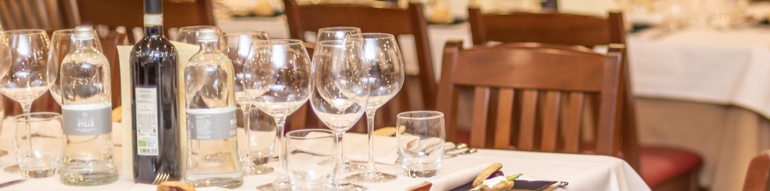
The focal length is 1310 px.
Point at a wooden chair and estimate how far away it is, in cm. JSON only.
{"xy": [531, 82], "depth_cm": 267.5}
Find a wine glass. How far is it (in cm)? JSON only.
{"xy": [379, 89], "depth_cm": 220.9}
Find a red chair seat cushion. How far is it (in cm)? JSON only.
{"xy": [666, 163], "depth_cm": 341.8}
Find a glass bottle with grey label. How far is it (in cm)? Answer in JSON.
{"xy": [87, 114], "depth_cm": 218.5}
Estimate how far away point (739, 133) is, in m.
3.638
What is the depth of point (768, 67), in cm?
351.5
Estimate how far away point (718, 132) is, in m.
3.763
